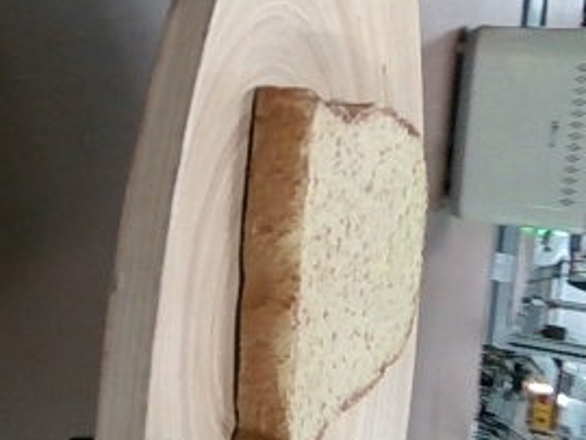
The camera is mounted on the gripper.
How far away does the spot at (259, 27) sit from the point where this was shot?

Around 22.7 cm.

Tell me: the spot at (263, 187) or the spot at (480, 131), which is nearer the camera?

The spot at (263, 187) is in front.

Which is nearest the camera out of the spot at (68, 217) and the spot at (461, 157)?

The spot at (68, 217), I think.

How far off is the spot at (107, 102) from whoever took this picture?

Maybe 31.6 cm.

What distance is there between the spot at (107, 102) and the spot at (259, 27)?

approx 10.9 cm

Distance from camera to the spot at (92, 386): does it exceed 10 cm? Return a boolean.

true

